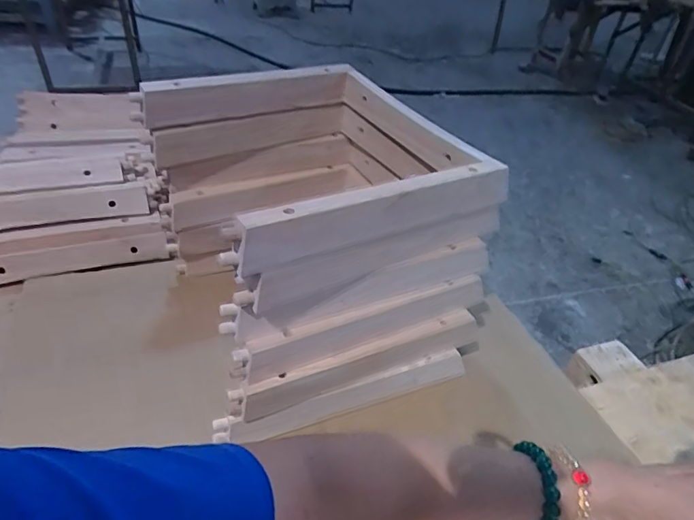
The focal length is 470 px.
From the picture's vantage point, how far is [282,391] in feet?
1.49

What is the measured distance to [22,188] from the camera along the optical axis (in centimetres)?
65.1

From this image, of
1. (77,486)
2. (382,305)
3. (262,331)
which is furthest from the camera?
(382,305)

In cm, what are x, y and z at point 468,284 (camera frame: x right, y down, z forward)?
(13.5, 2.8, 51.9)

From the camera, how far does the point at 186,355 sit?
1.915 feet

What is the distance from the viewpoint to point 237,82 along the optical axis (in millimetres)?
558

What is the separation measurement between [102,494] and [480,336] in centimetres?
52.4

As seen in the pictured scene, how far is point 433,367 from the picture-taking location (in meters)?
0.55

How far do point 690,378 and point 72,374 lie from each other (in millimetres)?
825

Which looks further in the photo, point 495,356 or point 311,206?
point 495,356

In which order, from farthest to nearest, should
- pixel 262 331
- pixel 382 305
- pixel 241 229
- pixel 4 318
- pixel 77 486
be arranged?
1. pixel 4 318
2. pixel 382 305
3. pixel 262 331
4. pixel 241 229
5. pixel 77 486

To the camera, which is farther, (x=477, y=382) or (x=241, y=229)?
(x=477, y=382)

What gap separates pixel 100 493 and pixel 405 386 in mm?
392

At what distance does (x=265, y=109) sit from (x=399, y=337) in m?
0.33

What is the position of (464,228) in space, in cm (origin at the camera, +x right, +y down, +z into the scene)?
(12.0, -3.2, 48.0)

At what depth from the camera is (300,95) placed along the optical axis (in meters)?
0.62

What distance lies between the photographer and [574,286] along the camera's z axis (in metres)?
2.04

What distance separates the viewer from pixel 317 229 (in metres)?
0.37

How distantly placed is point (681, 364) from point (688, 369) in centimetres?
1.1

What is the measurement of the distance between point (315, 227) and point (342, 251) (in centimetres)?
4.8

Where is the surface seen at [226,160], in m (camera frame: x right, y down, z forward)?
(-0.154, -0.128, 0.599)

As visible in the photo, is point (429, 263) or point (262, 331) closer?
point (262, 331)

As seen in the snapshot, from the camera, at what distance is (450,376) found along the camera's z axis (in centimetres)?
57.2
